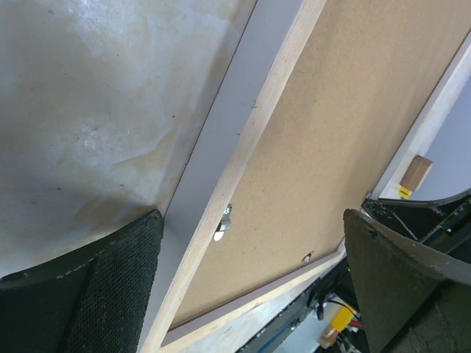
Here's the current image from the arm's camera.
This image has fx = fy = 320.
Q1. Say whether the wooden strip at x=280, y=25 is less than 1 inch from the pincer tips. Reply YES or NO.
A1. NO

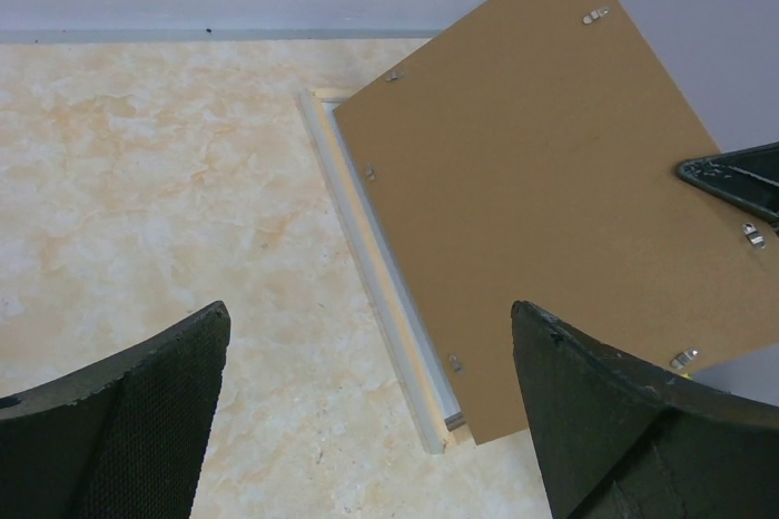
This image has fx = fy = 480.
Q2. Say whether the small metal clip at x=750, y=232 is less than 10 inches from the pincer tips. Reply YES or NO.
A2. NO

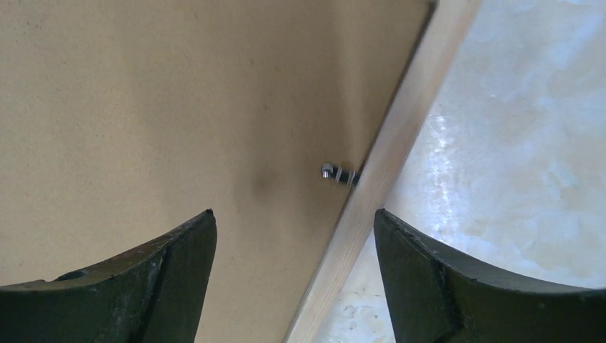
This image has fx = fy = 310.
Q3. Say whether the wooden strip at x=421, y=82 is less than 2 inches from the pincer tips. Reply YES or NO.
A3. NO

